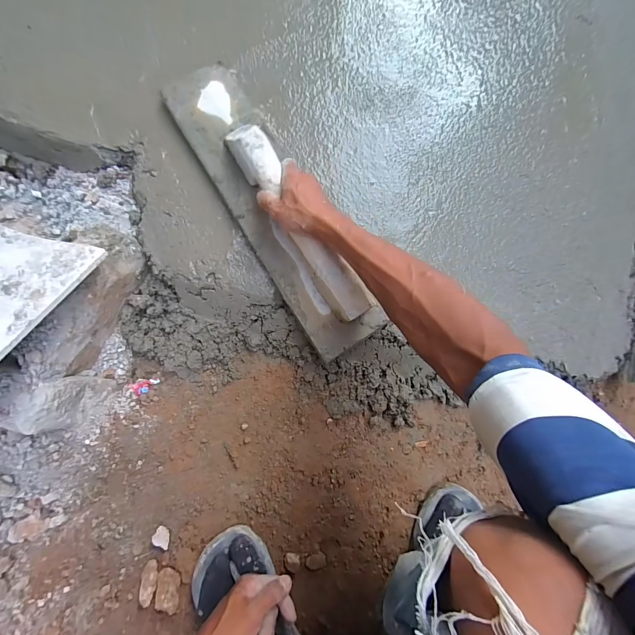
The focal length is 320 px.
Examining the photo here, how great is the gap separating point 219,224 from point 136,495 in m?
0.43

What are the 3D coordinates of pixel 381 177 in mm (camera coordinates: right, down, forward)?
(105, -230, 519)

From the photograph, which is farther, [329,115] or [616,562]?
[329,115]

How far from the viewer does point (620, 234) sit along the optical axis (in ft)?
1.87

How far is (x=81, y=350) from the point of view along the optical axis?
1.435 ft

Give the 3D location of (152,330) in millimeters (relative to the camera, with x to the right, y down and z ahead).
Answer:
(-263, 22, 504)

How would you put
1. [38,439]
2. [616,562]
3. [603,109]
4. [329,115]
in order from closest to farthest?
[616,562]
[38,439]
[329,115]
[603,109]

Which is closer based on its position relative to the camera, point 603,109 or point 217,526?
point 217,526

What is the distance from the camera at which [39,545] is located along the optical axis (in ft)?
1.55

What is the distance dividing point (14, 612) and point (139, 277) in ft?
1.66

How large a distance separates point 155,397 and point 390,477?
40.0cm

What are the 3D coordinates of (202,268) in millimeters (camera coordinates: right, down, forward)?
(-174, -74, 481)

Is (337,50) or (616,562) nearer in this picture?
(616,562)

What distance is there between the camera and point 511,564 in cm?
18.3

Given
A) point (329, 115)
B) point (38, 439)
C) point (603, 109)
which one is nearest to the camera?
point (38, 439)

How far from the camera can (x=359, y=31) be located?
53.8 centimetres

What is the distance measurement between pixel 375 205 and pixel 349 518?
0.50m

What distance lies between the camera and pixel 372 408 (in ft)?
1.72

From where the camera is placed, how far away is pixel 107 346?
1.582 feet

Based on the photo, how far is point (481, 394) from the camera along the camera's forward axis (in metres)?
0.26

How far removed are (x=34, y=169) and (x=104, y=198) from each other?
14.4 centimetres

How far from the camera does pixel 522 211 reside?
1.792 ft

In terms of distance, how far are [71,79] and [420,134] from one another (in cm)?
54.9
